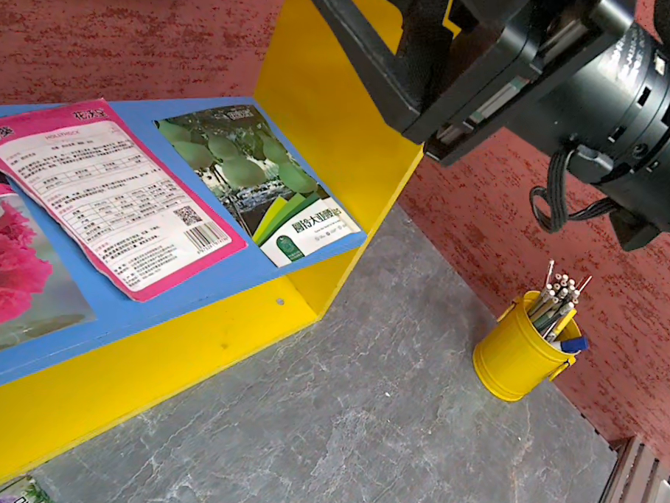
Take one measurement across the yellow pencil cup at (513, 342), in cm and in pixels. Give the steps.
Physical span ≈ 9.3 cm
Edges: (499, 319), (539, 383)
Span in pixels = √((539 − 499)² + (383 − 319)²) = 75 px
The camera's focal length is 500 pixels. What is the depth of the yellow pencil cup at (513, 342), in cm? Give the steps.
Distance = focal length × physical span ÷ span in pixels = 500 × 9.3 ÷ 75 = 62.0 cm
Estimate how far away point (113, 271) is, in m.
0.334
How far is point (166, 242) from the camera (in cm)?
36.7
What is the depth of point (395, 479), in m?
0.521
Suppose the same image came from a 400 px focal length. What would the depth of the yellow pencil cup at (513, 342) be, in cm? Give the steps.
Distance = focal length × physical span ÷ span in pixels = 400 × 9.3 ÷ 75 = 49.6 cm
